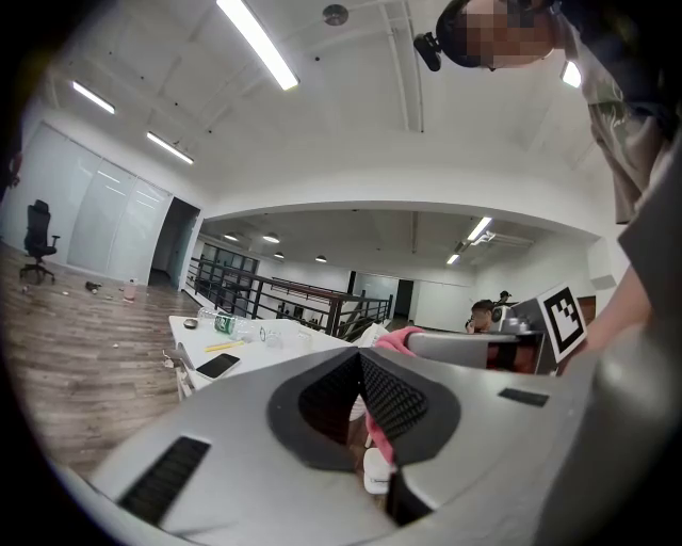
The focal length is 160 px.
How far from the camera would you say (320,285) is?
6298 millimetres

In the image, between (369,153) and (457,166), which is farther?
(369,153)

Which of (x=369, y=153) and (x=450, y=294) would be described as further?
(x=450, y=294)

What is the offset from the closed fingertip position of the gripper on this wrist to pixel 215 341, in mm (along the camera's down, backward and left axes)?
(236, -338, 531)

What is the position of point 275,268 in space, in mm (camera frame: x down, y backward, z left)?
(163, -6812, 3669)

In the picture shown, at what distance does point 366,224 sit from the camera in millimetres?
5095

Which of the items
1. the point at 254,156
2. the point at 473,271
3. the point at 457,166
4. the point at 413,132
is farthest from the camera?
the point at 473,271

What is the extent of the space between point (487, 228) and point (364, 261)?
14.272ft

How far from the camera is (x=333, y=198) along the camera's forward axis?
198.6cm

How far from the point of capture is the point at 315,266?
648.6 centimetres

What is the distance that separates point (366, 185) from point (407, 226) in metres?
3.200

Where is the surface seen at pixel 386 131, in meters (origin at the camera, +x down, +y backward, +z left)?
(-1.970, -1.935, -0.448)

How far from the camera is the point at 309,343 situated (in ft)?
2.018

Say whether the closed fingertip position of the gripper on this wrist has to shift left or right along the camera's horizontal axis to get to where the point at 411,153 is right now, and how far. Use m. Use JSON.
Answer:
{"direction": "right", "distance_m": 0.719}

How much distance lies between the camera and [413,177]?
1.689 metres

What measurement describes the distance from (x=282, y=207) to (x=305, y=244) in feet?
14.891

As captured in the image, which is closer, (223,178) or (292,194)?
(292,194)

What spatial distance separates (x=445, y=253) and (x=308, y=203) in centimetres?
537.7

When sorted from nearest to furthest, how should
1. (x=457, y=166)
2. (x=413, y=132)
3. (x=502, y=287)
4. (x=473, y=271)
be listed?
(x=457, y=166) → (x=413, y=132) → (x=502, y=287) → (x=473, y=271)

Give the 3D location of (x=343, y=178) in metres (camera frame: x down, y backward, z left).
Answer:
(-1.173, -2.014, 0.167)

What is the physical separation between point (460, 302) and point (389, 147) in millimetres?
5535

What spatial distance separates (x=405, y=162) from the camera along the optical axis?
1.770m

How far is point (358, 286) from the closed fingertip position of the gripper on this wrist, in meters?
6.365

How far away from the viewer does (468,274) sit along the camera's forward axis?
17.124 ft

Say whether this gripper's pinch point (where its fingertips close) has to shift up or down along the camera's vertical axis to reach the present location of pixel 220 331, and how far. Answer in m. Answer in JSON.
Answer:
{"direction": "down", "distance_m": 0.232}

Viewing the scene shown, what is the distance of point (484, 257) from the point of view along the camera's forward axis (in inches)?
187.05

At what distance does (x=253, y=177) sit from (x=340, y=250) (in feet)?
14.370
